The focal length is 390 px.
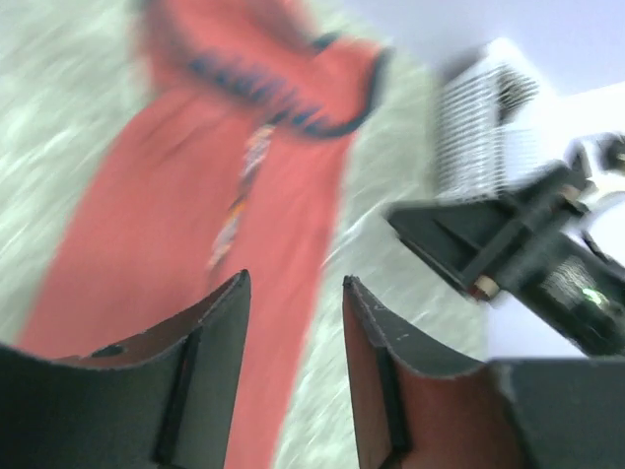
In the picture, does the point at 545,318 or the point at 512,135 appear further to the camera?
the point at 512,135

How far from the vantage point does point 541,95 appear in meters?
0.68

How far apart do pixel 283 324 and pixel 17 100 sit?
0.941 feet

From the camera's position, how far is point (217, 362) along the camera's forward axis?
9.8 centimetres

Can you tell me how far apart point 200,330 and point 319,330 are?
359 millimetres

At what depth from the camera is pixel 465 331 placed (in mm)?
666

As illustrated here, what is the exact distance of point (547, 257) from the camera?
25.8 centimetres

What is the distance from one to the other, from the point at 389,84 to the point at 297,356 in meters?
0.39

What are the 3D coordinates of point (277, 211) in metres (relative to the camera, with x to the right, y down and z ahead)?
(-0.036, -0.024, 0.399)

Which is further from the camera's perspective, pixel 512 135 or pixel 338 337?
pixel 512 135

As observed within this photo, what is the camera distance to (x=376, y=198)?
1.685 ft

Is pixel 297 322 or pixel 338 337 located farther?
pixel 338 337

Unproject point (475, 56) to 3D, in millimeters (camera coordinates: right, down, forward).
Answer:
(242, -264, 570)

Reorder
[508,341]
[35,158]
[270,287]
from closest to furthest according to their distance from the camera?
[35,158], [270,287], [508,341]

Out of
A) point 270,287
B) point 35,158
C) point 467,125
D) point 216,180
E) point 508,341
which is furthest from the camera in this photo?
point 508,341

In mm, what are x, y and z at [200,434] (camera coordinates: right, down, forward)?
(-25, 45, 85)

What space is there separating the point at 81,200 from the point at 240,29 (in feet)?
0.72

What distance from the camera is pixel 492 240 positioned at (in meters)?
0.26

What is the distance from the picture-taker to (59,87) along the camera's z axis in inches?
10.80

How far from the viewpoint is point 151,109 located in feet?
1.04

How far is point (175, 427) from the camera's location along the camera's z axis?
70mm

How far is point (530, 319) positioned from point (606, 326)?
1.657 feet

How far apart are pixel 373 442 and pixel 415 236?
22.1 cm
